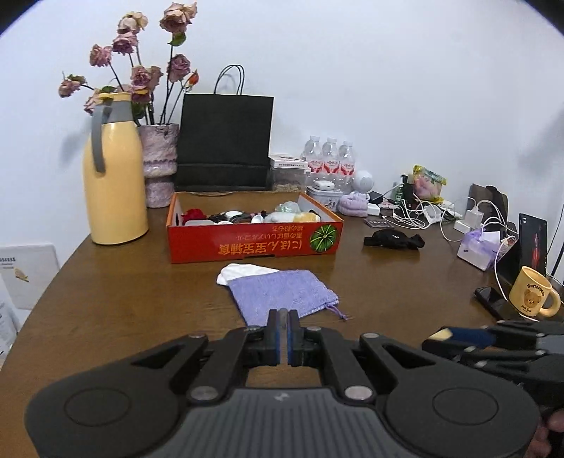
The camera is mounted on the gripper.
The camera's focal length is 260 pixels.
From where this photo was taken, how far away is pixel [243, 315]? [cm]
Maybe 32.6 cm.

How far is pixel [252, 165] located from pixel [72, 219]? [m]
0.670 m or so.

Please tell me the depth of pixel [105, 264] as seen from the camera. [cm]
Depth: 39.4 cm.

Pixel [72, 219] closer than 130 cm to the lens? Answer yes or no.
Yes.

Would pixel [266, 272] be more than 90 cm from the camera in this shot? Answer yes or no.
No.

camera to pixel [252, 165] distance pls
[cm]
It's about 69.2 cm away.

